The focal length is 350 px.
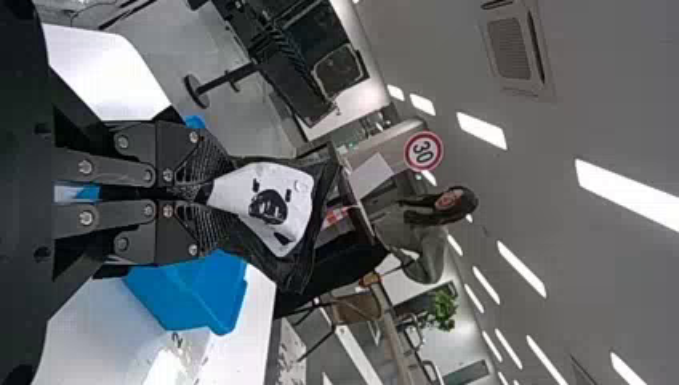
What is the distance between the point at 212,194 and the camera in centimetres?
15.3

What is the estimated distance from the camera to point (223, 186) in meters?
0.155

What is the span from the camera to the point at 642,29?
195.1 centimetres

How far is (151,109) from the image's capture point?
2.017 ft

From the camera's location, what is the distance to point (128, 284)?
1.325 feet

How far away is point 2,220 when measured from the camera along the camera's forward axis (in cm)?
7.7

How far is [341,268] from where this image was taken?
2012 millimetres

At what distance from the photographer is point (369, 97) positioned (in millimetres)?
7401
